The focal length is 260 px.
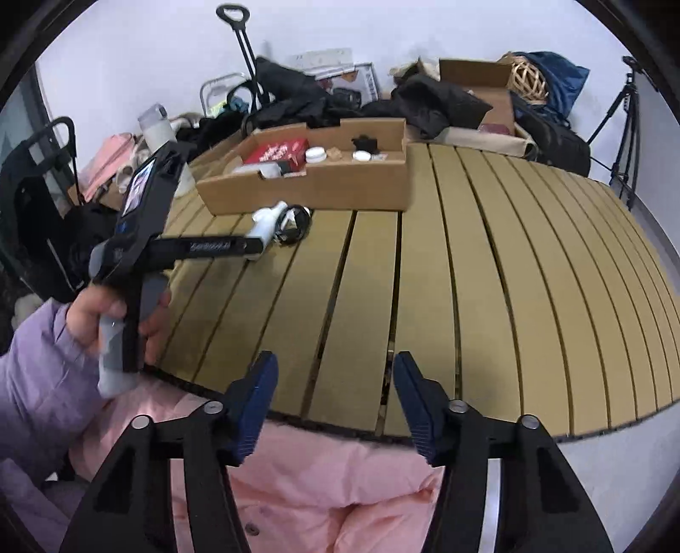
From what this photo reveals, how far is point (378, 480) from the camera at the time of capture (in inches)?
5.69

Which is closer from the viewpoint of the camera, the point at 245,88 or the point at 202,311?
the point at 202,311

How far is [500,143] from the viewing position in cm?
44.9

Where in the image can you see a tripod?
(629,128)

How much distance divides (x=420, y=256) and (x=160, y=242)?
9.82 inches

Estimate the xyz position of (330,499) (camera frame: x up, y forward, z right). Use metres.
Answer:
(-0.144, 0.137, -0.003)

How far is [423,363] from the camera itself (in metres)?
0.200

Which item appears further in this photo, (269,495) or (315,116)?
(315,116)

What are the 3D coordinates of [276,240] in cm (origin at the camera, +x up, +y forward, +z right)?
(5.9, 31.7, -7.2)

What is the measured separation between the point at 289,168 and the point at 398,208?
20.6 centimetres

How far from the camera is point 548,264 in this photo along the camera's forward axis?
0.236m

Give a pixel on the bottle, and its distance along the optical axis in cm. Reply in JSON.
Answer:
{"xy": [268, 221], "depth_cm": 31.2}

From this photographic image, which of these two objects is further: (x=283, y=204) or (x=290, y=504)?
(x=283, y=204)

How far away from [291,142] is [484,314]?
1.478ft

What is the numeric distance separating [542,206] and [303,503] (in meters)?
0.473

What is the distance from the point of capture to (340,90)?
750 millimetres

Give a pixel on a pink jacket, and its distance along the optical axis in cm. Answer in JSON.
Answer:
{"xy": [340, 489], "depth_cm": 14.0}

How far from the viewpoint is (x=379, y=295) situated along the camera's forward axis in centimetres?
24.8

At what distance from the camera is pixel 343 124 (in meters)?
0.418

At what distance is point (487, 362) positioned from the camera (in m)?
0.188
